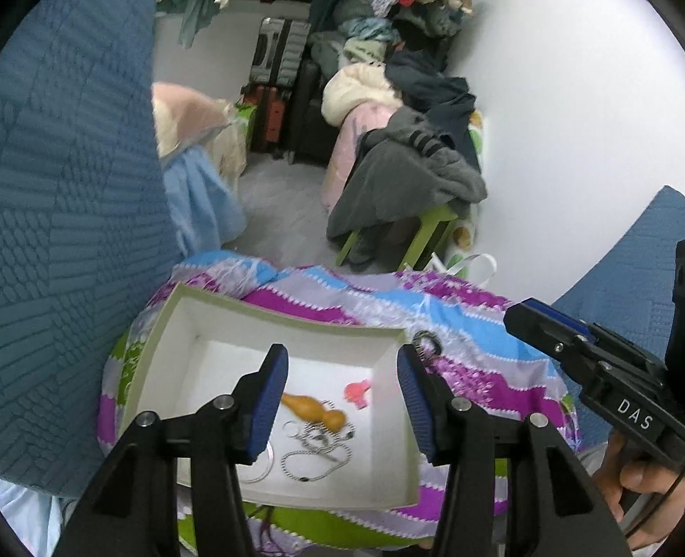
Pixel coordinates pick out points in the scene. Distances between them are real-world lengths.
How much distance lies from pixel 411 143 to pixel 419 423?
2.494 feet

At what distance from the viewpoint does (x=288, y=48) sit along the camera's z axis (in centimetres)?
99.4

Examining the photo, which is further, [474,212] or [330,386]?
[474,212]

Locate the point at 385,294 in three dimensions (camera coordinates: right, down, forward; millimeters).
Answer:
(70, 25, 443)

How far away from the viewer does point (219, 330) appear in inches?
11.47

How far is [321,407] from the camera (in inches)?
11.17

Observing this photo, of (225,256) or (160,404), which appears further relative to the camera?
(225,256)

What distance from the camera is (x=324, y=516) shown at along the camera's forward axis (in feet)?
0.690

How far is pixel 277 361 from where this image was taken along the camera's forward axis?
0.335 feet

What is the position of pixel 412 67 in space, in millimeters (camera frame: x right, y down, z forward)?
(263, -792, 783)

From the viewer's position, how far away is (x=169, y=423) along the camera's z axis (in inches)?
2.40

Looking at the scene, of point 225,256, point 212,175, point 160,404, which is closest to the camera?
point 160,404

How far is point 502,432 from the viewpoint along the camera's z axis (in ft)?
0.206

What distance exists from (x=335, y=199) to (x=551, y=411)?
1069 millimetres

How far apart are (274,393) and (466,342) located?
39.7 cm

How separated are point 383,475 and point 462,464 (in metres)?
0.236

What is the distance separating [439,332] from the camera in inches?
16.58

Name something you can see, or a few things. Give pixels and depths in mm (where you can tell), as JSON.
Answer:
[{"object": "silver chain", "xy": [316, 454]}, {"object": "colourful quilt", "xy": [478, 383], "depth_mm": 386}, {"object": "white wall", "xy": [567, 141]}, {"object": "orange wooden pendant", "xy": [313, 407], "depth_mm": 280}, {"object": "dark beaded ring", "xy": [428, 342]}, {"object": "thin bangle", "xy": [265, 473]}]
